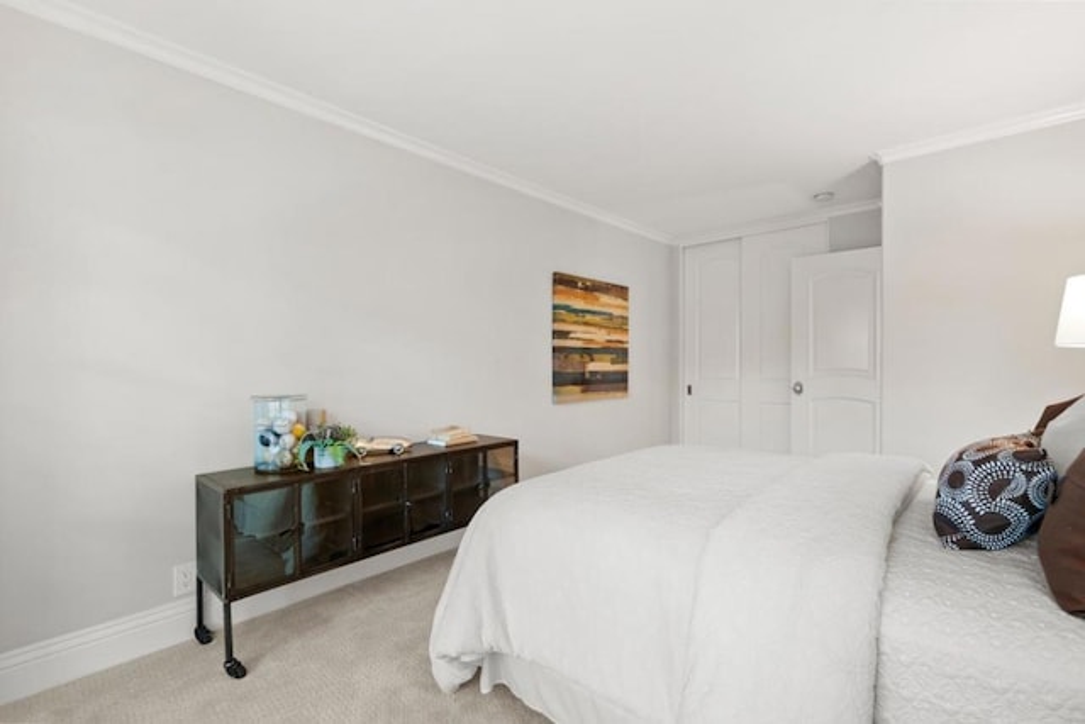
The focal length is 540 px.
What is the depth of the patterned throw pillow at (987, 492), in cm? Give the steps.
Endpoints: (935, 492), (1055, 492)
Real span ≈ 29.3 cm
Apparent span = 1055 - 935 = 120 px
Depth = focal length * real span / apparent span = 540 * 29.3 / 120 = 131.8 cm
